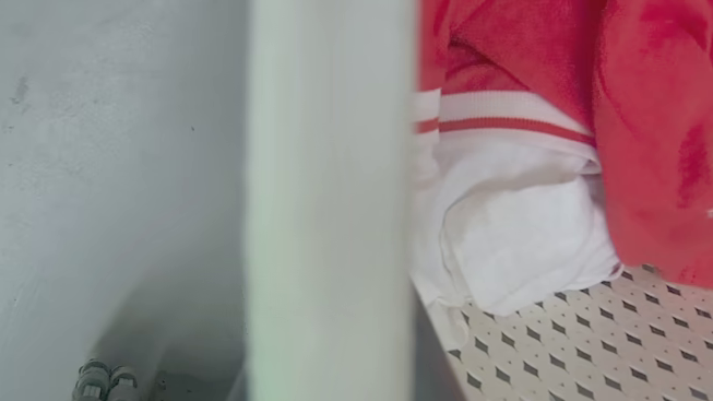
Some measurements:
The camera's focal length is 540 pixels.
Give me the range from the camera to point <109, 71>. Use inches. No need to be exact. Point <109, 71> lies at roughly 15 inches from the camera.
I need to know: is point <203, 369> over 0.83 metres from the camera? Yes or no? no
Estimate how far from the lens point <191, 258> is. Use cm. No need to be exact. The z-distance from the camera to point <191, 258> is 44 centimetres.
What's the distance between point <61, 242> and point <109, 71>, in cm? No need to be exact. distance from point <61, 242> to point <109, 71> is roughly 14 centimetres
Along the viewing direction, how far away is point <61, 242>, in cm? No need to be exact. Looking through the camera, point <61, 242> is about 41 centimetres away.
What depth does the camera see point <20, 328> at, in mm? The depth of point <20, 328> is 425 millimetres.
